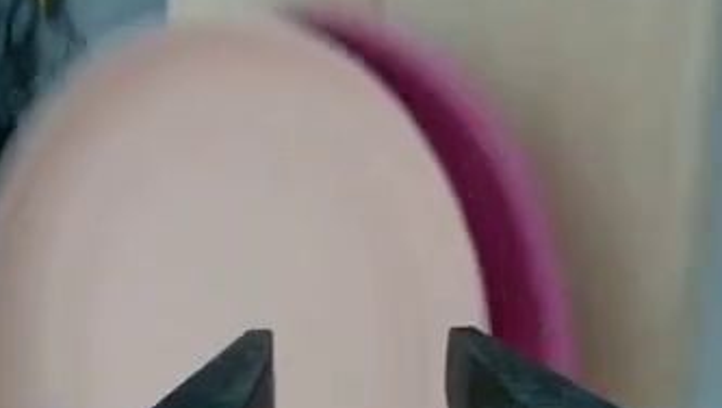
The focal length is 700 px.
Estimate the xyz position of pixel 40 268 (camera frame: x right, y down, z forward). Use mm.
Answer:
(-126, 25, 264)

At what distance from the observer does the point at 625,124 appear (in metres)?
0.166

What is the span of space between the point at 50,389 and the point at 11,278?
46 mm

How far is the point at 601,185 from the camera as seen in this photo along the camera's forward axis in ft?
0.554

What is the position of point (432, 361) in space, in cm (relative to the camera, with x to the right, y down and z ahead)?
(1.9, 4.2, 18.8)

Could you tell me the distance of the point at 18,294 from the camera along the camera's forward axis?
0.265 m

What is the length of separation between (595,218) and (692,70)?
0.037 meters

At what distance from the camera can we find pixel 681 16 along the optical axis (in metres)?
0.162

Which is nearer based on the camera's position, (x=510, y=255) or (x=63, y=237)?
(x=510, y=255)

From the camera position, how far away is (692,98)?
0.521 feet

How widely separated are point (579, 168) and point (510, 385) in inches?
3.96

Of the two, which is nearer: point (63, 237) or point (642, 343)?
point (642, 343)

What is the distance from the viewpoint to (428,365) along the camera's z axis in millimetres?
189

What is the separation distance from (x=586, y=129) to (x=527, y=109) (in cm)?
1.7

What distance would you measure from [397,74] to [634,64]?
0.066m

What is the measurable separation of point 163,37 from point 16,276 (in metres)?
0.116

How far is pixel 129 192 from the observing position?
0.832 feet

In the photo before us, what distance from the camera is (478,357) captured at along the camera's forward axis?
0.091 metres

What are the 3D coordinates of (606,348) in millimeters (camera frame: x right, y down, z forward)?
(57, 34, 167)

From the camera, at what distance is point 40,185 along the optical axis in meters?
0.257
